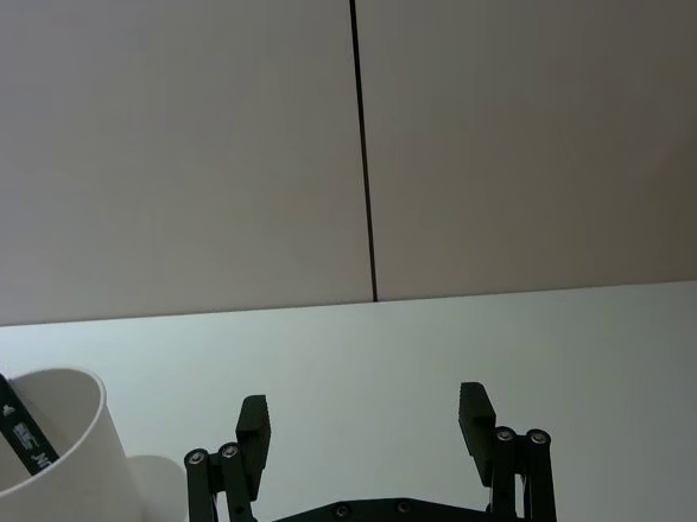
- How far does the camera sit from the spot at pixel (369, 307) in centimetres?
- The camera is 50.1 cm from the spot at pixel (369, 307).
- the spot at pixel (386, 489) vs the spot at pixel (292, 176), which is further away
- The more distant is the spot at pixel (292, 176).
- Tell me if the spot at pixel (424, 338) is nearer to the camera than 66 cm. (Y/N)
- Y
